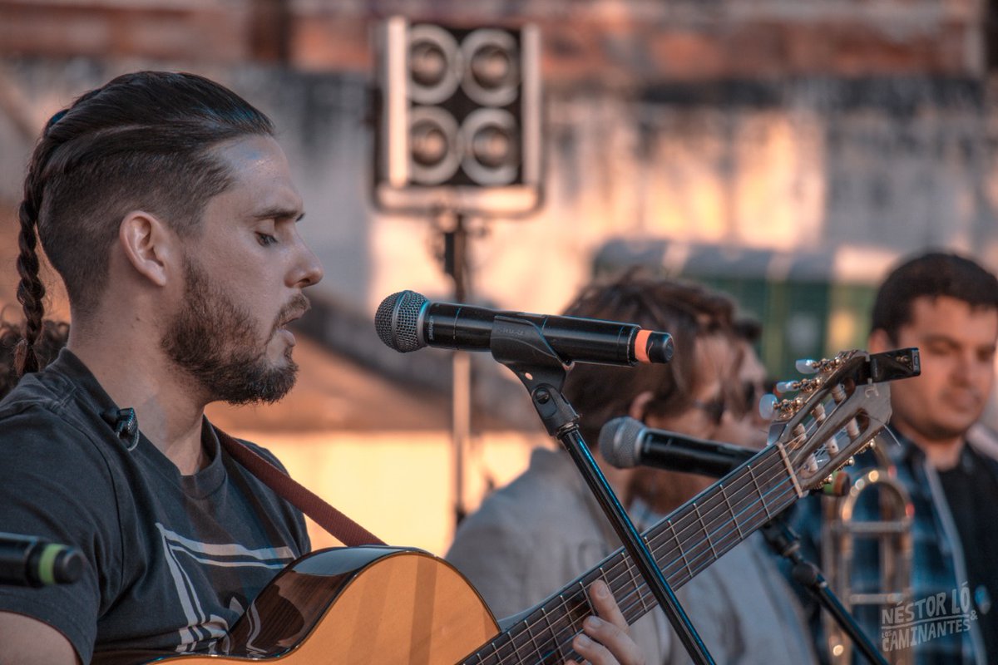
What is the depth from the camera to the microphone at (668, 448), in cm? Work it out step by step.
Opposite edges: (600, 431), (737, 467)
Actual size across the view ≈ 28.5 cm
Apparent size = √((737 − 600)² + (467 − 431)²) = 142 px
Focal length ≈ 2640 px
Distance from the camera = focal length × actual size / apparent size = 2640 × 28.5 / 142 = 529.9 cm
